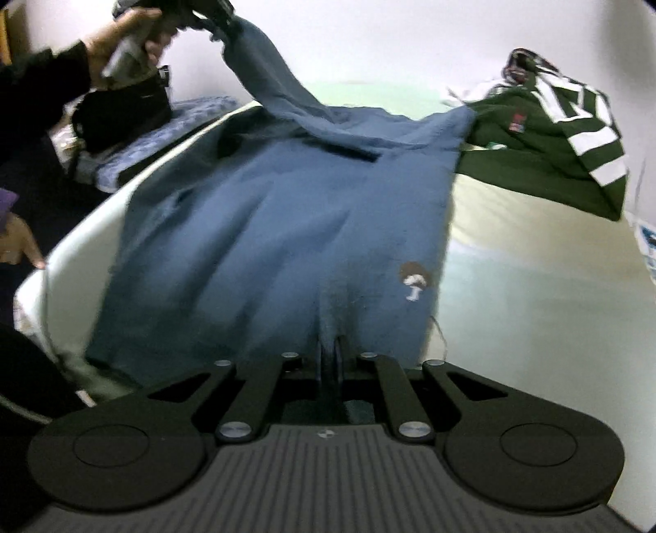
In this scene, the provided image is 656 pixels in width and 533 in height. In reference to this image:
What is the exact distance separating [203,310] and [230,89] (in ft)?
2.934

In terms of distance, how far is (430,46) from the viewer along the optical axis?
20.87 inches

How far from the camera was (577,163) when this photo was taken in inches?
12.46

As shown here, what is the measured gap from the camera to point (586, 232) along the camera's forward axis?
27.5cm

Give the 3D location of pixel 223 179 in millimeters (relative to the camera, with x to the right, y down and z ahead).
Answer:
(-128, -111, 355)

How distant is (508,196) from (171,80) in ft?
3.754

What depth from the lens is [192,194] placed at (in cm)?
32.8

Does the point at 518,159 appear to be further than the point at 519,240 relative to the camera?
Yes

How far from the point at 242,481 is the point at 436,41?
0.765m

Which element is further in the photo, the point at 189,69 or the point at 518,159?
the point at 189,69

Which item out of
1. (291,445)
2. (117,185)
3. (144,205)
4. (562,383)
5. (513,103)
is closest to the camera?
(291,445)

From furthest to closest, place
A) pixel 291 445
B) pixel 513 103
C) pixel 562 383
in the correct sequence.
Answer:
pixel 513 103, pixel 562 383, pixel 291 445

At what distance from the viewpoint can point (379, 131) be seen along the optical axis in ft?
1.436

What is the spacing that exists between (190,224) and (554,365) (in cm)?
35.4

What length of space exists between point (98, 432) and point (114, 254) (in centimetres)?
33.9

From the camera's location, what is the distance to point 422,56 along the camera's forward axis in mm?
557

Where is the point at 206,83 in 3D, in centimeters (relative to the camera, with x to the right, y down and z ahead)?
(-40.8, -62.8, 84.4)

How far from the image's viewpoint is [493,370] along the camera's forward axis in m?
0.193

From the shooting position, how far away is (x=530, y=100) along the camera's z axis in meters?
0.367

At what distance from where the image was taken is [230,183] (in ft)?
1.118

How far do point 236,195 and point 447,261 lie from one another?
0.738ft

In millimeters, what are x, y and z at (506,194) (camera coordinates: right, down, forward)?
(224, -93, 330)
